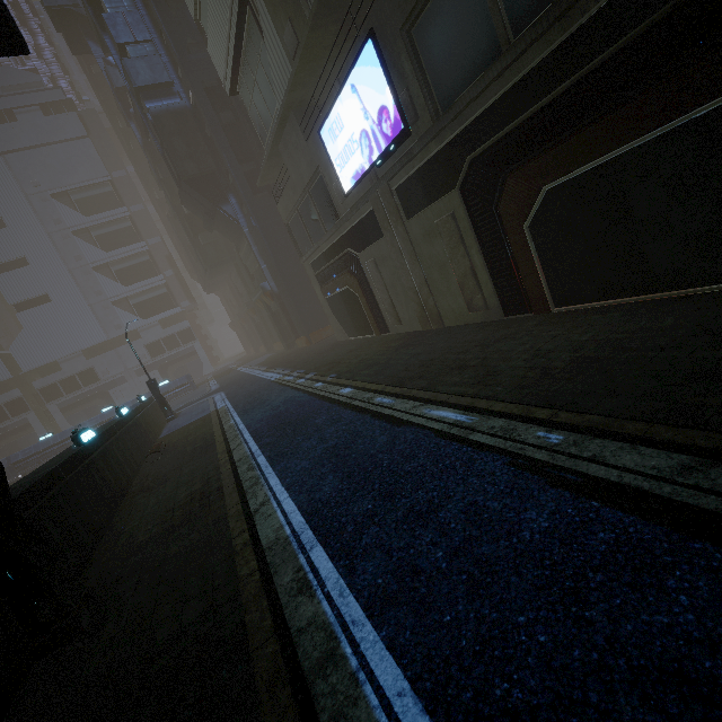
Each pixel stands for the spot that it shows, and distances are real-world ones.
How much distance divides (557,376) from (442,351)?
504 centimetres

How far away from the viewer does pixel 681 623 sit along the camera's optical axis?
7.95ft

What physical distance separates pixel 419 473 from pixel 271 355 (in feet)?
122

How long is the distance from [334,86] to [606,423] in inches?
590

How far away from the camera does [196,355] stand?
64562mm

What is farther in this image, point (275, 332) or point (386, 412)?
point (275, 332)

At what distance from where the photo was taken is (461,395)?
748 cm

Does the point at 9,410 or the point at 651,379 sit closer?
the point at 651,379

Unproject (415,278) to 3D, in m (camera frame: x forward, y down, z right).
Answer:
(14.85, -3.41, 2.25)

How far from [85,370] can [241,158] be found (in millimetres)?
48061

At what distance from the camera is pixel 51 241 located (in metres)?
56.1

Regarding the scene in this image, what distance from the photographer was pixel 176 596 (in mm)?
5148

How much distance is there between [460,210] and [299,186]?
12172mm

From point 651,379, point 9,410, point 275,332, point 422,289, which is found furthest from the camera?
point 9,410

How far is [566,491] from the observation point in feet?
12.9

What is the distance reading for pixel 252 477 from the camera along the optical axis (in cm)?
823

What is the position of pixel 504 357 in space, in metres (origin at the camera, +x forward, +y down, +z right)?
(8.52, -0.09, 3.40)

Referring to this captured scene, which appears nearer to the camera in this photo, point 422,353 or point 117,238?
point 422,353

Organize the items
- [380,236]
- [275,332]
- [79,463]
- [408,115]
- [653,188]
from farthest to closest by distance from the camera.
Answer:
[275,332] > [380,236] > [408,115] > [79,463] > [653,188]

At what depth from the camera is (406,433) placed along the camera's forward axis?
275 inches

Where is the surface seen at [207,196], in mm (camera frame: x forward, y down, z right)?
(31859, -14486, -13590)

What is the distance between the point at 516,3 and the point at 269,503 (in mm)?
11627

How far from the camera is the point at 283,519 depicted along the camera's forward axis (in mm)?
5895
